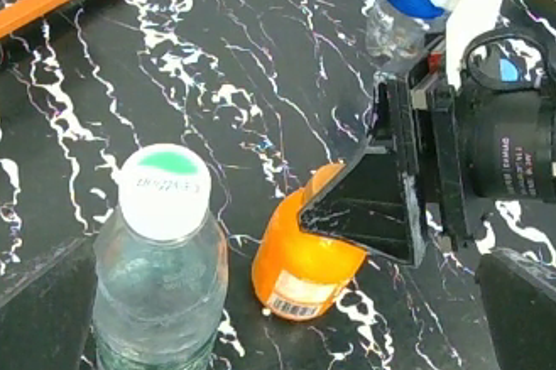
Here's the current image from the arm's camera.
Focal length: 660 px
[request] If this image were a map with north pointing down, which of the cap at pixel (x=166, y=183) or the orange bottle at pixel (x=301, y=274) would lie further north?
[reply] The orange bottle.
[request] To grab the cap at pixel (x=166, y=183), should the gripper move toward the left or right side of the image?
[reply] Left.
[request] Scanning upward from the bottom edge of the image, which of the cap at pixel (x=166, y=183) or the orange bottle at pixel (x=301, y=274) do you hit last?
[reply] The cap.
[request] If a finger tracing straight across the picture must touch the cap at pixel (x=166, y=183) before the orange bottle at pixel (x=301, y=274), does it start from the right or left?
[reply] Left.
